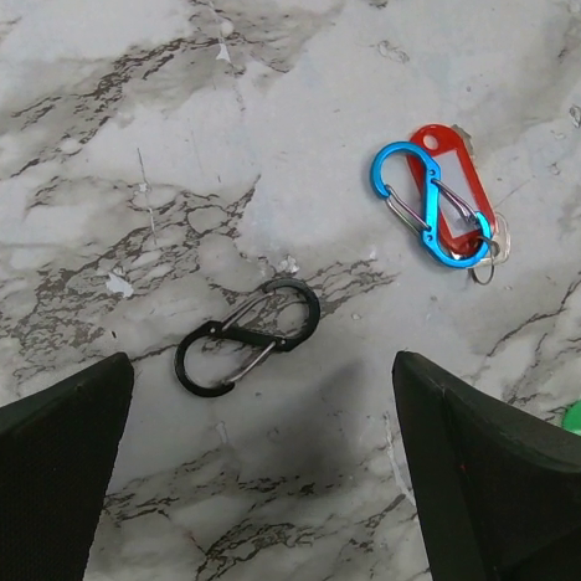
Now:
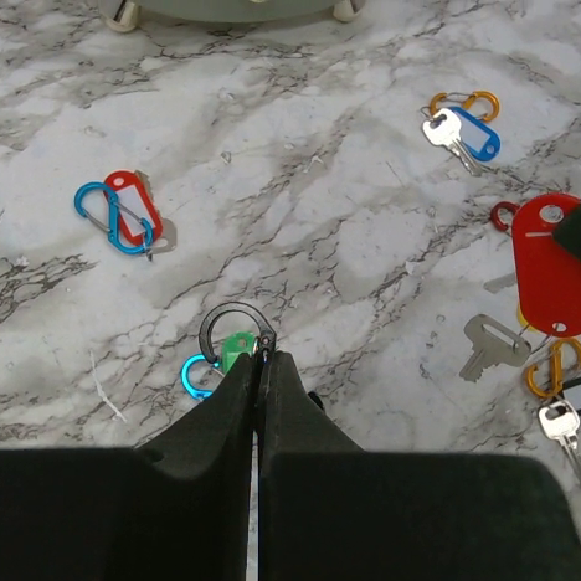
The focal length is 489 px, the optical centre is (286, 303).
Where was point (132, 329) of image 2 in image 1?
hidden
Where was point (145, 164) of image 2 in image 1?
[465, 115]
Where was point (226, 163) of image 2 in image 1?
[576, 125]
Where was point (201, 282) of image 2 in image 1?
[537, 317]
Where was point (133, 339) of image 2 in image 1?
hidden
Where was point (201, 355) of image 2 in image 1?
hidden
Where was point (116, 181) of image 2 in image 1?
[426, 141]
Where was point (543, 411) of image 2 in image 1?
out of view
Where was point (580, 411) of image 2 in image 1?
out of view
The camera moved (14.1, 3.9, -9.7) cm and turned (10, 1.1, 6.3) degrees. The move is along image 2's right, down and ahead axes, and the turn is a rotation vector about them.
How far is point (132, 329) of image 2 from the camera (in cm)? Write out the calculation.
Same point in image 1: hidden, so can't triangulate
Estimated depth ~ 26.4 cm
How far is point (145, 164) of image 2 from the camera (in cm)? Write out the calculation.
Same point in image 1: (465, 115)
Lens distortion: small
Without the rotation = (465, 115) rotated by (-10, -1.1, -6.3) degrees = (430, 192)
Parallax in x = 430 - 145 = 285 px
Pixels from centre = 430 - 286 = 144 px
Depth = (focal length * move right - pixels from centre * move ahead) / parallax = (489 * 14.1 - 144 * (-9.7)) / 285 = (6894.9 - (-1396.8)) / 285 = 8291.7 / 285 = 29.1 cm
